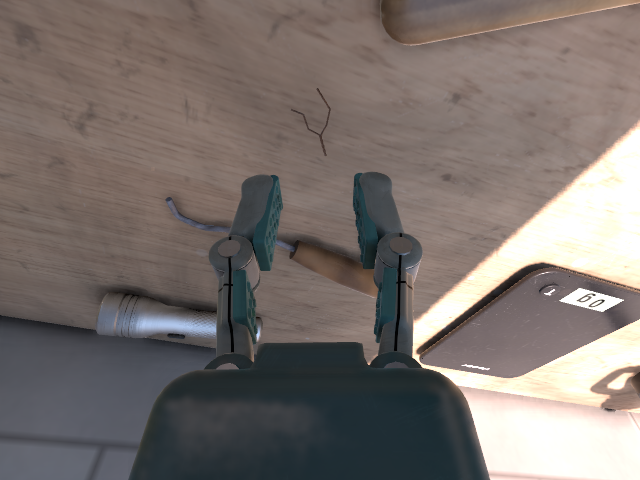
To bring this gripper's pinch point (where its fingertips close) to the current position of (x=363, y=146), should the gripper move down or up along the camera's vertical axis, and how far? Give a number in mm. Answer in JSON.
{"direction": "up", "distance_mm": 53}

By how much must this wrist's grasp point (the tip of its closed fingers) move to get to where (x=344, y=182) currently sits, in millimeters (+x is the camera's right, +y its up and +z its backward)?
(20, 32, -130)

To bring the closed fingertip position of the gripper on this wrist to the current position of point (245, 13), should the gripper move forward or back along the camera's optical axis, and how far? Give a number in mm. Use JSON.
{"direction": "forward", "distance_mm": 52}

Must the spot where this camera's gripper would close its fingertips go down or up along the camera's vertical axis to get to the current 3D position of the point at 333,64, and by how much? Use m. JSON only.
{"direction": "up", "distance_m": 0.089}

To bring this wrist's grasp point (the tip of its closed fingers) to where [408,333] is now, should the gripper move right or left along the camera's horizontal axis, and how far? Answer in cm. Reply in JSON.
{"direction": "right", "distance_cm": 2.3}

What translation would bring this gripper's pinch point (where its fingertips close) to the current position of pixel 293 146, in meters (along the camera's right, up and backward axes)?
(-0.017, 0.053, -0.108)

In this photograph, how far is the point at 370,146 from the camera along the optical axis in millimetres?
228

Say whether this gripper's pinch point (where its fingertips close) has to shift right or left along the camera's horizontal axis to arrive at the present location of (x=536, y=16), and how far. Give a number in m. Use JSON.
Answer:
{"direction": "right", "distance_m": 0.095}

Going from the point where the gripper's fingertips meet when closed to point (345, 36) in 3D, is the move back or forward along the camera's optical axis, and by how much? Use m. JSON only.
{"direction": "forward", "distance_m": 0.060}

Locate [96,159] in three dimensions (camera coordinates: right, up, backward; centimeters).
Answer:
(-16.0, 5.8, -23.6)

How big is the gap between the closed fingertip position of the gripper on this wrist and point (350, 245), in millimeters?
185

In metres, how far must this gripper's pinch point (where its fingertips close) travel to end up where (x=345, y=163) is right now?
0.127

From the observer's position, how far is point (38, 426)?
34.5 cm

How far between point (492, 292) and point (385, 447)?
35.3 cm

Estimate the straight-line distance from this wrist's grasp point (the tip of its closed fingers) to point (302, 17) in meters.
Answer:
0.118

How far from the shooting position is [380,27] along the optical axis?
17.6 centimetres

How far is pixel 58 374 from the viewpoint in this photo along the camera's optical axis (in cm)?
38.0

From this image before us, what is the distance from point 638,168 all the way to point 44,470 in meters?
0.581

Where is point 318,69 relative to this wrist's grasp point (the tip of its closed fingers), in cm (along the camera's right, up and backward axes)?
(0.0, 8.7, -7.2)

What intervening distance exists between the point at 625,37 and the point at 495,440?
551 mm
